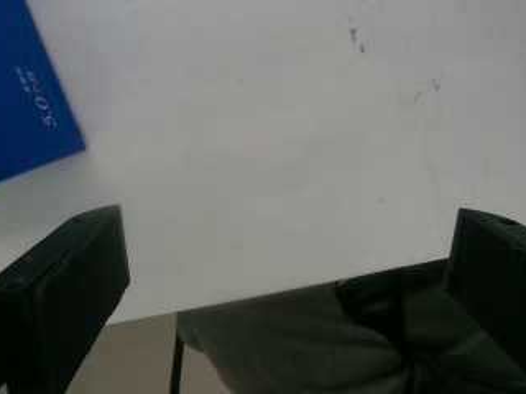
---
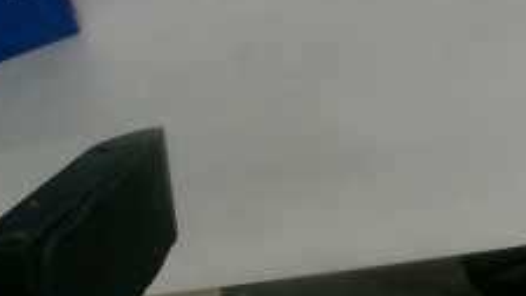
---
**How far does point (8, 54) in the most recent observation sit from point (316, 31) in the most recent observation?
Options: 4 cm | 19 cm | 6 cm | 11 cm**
11 cm

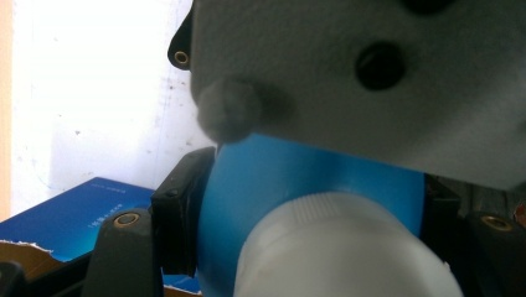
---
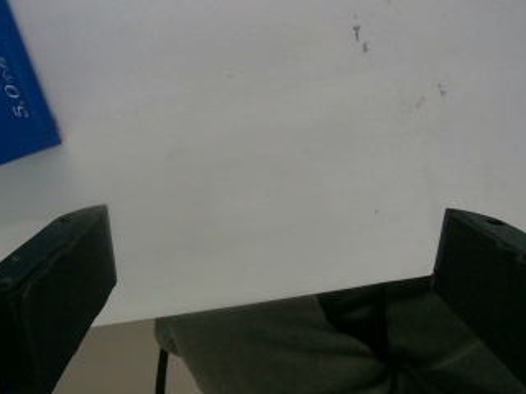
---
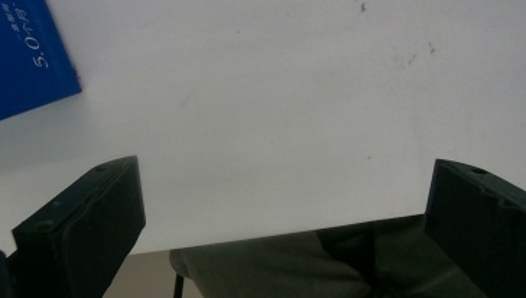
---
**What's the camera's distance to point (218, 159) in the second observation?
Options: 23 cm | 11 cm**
23 cm

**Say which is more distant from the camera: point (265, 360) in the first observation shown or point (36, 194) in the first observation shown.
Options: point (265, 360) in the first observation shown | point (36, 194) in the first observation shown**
point (265, 360) in the first observation shown

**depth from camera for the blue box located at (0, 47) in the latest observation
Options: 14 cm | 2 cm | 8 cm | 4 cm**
14 cm

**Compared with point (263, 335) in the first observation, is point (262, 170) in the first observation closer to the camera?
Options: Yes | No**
Yes

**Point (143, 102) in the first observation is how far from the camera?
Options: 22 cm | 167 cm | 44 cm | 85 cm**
22 cm

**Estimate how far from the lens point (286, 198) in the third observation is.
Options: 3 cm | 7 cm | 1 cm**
7 cm

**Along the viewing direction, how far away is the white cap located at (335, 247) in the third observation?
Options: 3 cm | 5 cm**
5 cm

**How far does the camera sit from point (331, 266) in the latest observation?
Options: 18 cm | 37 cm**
37 cm

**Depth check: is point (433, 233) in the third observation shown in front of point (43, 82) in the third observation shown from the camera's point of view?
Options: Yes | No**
Yes

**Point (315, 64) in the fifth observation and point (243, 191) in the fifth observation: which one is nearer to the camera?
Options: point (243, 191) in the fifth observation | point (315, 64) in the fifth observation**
point (315, 64) in the fifth observation

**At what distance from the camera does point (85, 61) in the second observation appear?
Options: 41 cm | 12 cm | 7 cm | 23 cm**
23 cm

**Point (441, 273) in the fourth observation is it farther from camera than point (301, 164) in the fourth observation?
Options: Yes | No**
No

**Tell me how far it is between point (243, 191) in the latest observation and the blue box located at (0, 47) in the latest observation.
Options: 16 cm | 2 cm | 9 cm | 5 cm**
16 cm

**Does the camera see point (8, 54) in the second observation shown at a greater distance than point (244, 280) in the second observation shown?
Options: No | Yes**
No

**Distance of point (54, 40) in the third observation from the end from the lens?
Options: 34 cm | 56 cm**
34 cm

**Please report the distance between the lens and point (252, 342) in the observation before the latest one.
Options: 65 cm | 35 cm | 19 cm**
35 cm

